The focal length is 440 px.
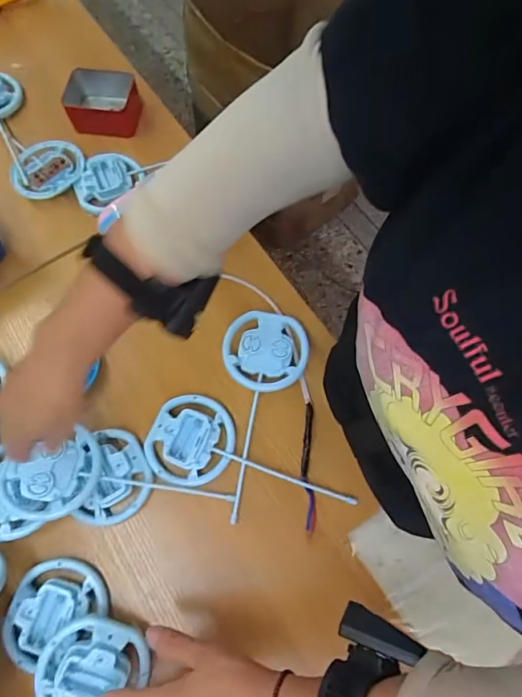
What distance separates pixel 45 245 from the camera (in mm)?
606

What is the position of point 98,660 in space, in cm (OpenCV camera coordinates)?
(-15.4, 29.5, 41.3)

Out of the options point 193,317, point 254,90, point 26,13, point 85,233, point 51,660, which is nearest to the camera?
point 254,90

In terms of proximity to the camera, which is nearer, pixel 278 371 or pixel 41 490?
pixel 41 490

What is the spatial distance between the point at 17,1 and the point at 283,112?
0.749 metres

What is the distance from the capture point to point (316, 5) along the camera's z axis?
1.088m

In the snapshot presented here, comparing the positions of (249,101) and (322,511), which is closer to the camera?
(249,101)

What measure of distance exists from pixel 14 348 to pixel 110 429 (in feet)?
0.646

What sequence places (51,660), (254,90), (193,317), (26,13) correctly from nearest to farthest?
1. (254,90)
2. (193,317)
3. (51,660)
4. (26,13)

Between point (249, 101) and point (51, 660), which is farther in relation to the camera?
point (51, 660)

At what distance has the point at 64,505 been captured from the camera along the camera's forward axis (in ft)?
1.474

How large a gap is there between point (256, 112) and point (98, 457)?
1.259ft

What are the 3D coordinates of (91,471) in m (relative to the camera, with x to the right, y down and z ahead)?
(-0.185, 0.134, 0.477)

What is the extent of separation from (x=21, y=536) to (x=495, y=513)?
1.509ft

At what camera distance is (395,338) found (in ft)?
0.687

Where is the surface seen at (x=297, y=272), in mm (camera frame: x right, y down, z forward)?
(117, -244, 1397)

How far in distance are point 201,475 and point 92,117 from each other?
0.525m

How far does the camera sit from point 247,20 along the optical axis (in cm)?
117.0

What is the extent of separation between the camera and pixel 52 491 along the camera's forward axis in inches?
17.80

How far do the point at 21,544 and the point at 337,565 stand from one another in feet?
1.135

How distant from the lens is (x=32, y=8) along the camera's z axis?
2.449 ft

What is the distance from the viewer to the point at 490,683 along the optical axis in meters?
0.297

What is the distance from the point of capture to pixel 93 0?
4.890 feet
